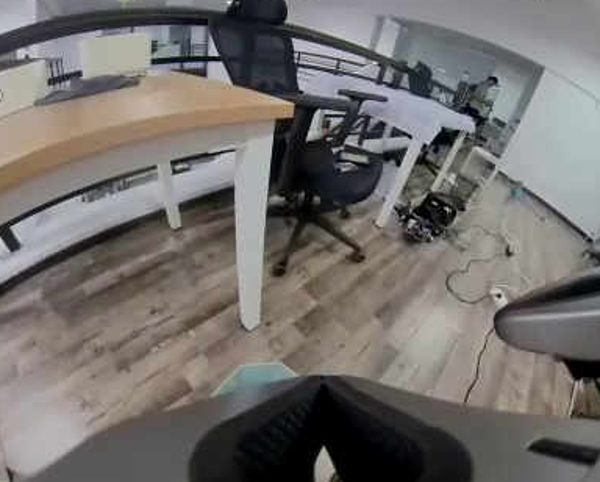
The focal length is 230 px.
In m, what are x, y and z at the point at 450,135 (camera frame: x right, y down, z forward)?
(1.512, -1.098, 2.051)

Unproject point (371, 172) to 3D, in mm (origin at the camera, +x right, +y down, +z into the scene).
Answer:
(293, -286, 945)

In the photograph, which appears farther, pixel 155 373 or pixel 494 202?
pixel 494 202

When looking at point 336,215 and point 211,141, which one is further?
point 336,215

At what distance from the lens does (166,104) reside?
11.44 inches

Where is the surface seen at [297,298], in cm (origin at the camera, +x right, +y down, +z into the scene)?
(-1.0, 23.9, 96.8)

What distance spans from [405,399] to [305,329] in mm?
846

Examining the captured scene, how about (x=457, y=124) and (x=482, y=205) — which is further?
(x=482, y=205)

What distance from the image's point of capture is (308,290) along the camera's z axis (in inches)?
39.64

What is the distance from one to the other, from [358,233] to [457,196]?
1.449 meters

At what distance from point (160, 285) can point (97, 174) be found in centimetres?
79.4

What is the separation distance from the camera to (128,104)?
0.290 m

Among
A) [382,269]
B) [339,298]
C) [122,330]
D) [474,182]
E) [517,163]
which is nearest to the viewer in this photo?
[122,330]

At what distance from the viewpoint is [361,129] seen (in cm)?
218.4

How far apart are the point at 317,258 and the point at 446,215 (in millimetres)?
978

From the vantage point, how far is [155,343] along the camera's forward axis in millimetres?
725

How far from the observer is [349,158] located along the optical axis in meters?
0.993

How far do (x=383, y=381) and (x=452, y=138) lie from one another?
2.349 meters

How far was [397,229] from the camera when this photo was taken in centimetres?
148.1

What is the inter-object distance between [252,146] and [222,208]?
1018mm

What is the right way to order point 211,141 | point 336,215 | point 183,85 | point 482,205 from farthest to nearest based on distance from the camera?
point 482,205 → point 336,215 → point 183,85 → point 211,141

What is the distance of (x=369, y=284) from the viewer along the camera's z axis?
1088 mm

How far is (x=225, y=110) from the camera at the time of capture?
29.6 cm
